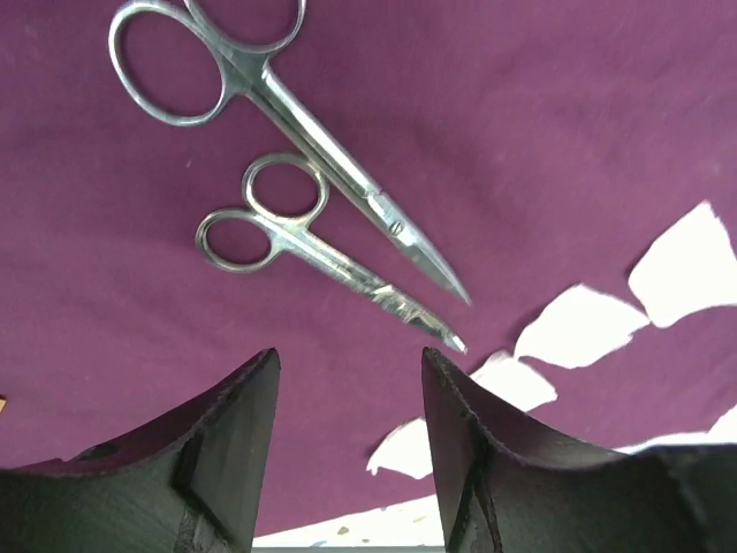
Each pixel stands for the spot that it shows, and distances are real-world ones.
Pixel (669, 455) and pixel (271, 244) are 141mm apart.
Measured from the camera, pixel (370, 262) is 176mm away.
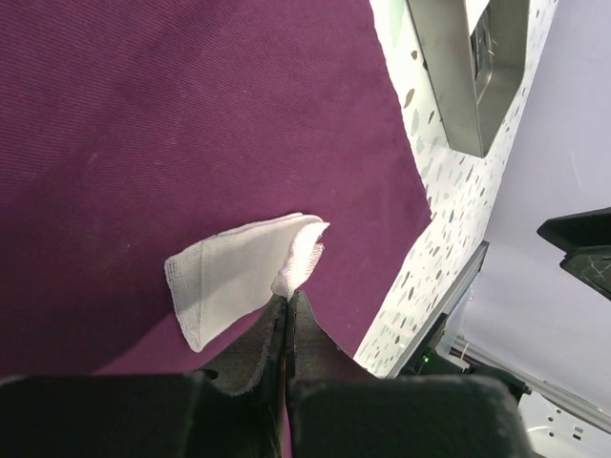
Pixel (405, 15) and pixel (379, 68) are 39mm apart.
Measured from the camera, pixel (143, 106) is 101mm away.
